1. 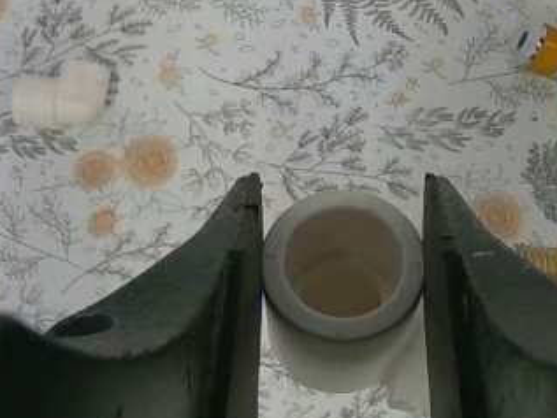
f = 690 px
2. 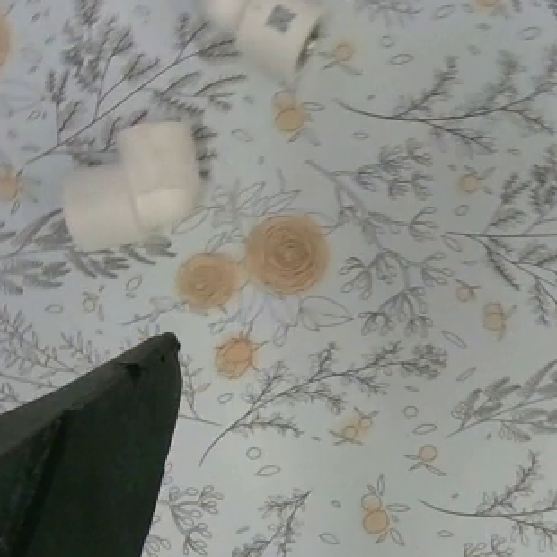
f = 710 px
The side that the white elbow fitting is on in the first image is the left.
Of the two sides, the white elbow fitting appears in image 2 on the left.
